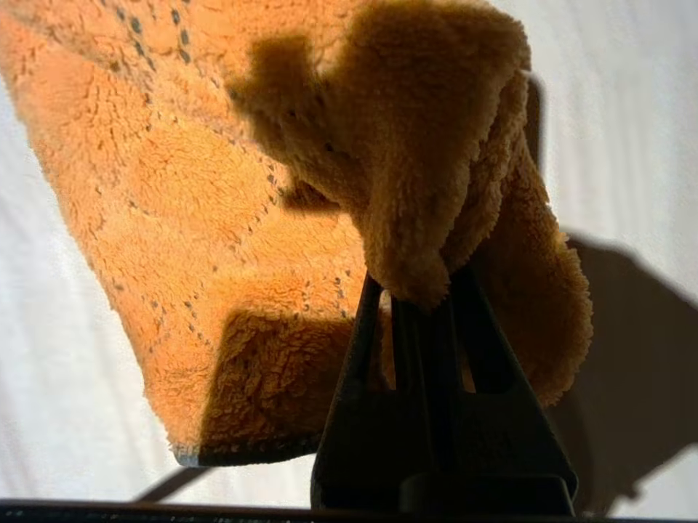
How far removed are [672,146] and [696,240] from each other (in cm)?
3.4

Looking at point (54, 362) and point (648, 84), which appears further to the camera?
point (54, 362)

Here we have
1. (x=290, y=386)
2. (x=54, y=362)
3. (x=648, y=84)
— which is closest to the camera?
(x=290, y=386)

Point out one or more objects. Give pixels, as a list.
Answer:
- orange fluffy cloth (213, 218)

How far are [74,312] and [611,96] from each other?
0.215 meters

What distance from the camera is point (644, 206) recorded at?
0.163 m

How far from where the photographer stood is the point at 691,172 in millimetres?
157

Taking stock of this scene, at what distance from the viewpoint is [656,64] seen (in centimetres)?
15.5

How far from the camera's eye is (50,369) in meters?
0.195

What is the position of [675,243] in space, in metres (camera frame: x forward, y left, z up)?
(0.162, -0.118, 0.006)

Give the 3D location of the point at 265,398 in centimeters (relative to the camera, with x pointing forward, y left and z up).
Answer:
(12.6, 2.2, -3.6)

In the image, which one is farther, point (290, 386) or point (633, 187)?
point (633, 187)

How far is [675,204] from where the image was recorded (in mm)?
161

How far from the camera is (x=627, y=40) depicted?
155 millimetres

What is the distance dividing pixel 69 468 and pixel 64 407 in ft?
0.089

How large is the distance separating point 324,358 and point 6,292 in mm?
143

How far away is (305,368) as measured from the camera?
0.126 m

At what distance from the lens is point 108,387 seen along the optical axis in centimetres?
19.4
